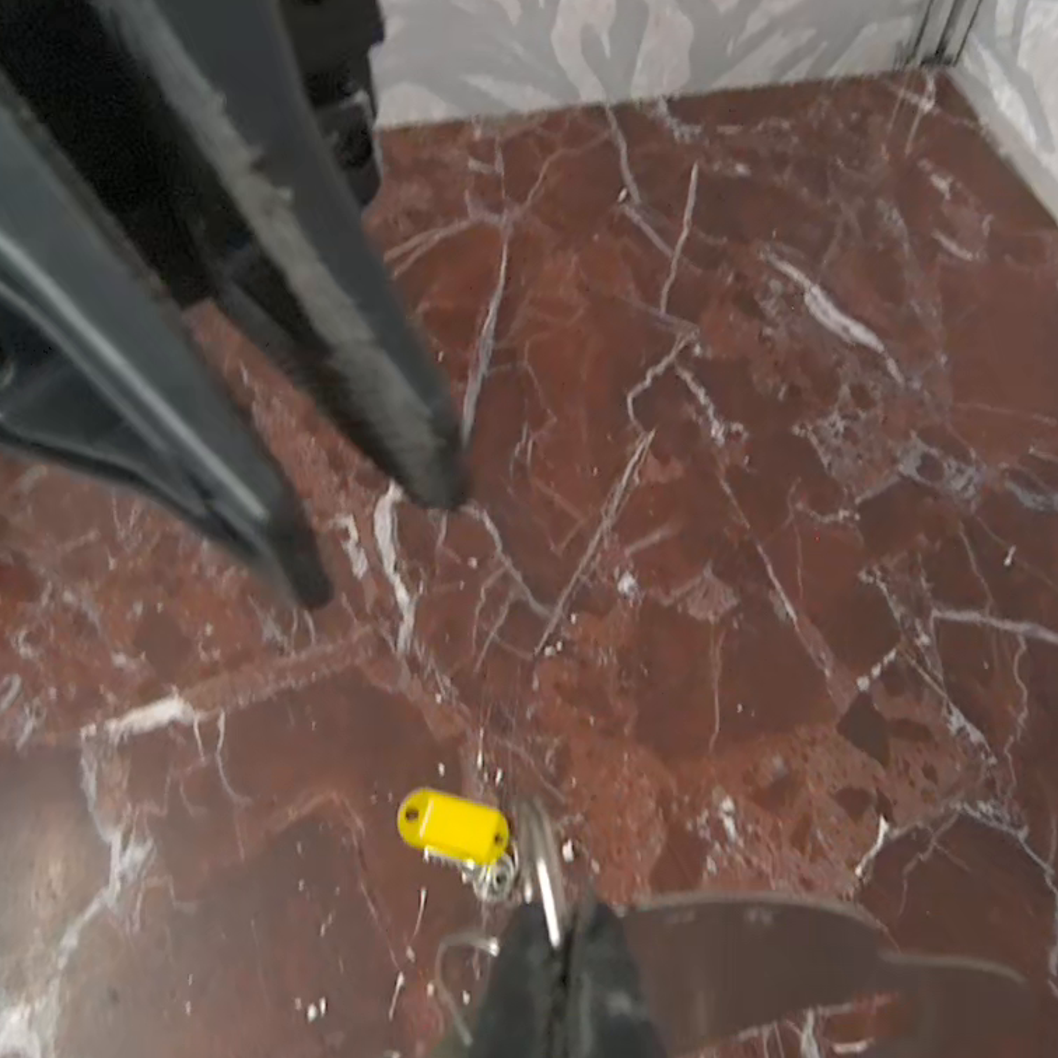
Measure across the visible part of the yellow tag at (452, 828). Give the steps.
Actual size ≈ 5.0 cm
Endpoints: (399, 810), (508, 847)
Size in the image = √((508 - 399)² + (847 - 810)²) = 115 px
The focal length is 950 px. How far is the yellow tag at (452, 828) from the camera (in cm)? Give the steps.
Depth = focal length × actual size / size in the image = 950 × 5.0 / 115 = 41.3 cm
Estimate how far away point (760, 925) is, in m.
0.391
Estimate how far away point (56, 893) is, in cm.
39.1
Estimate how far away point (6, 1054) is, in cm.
35.8
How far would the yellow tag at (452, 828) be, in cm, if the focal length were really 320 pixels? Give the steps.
Depth = focal length × actual size / size in the image = 320 × 5.0 / 115 = 13.9 cm
